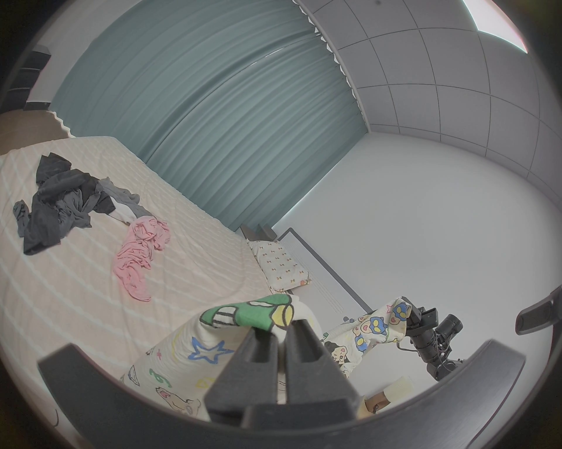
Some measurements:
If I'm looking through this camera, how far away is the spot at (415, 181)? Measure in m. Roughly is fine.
1.2
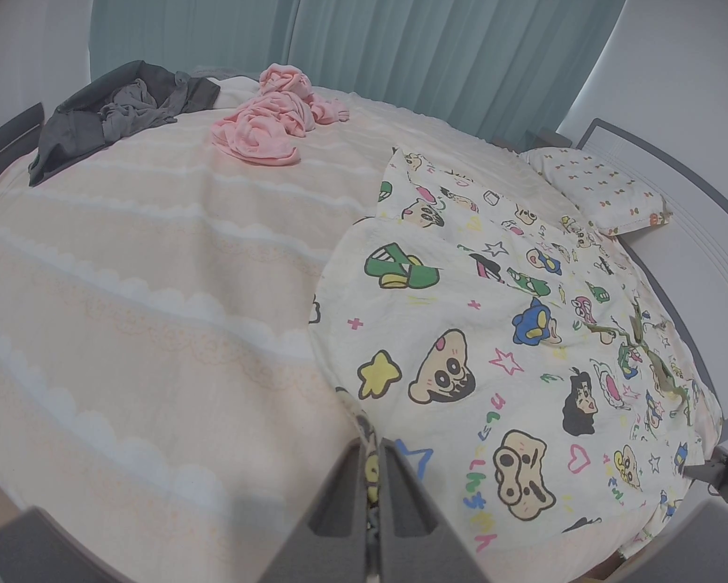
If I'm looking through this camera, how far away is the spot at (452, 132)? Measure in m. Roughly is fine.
0.9
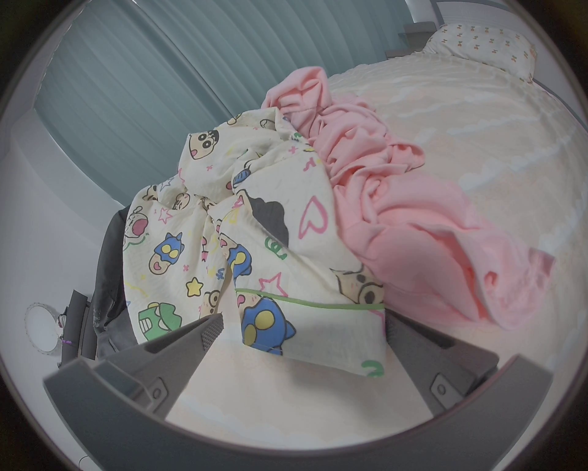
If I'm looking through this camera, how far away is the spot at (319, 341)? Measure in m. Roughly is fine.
0.1
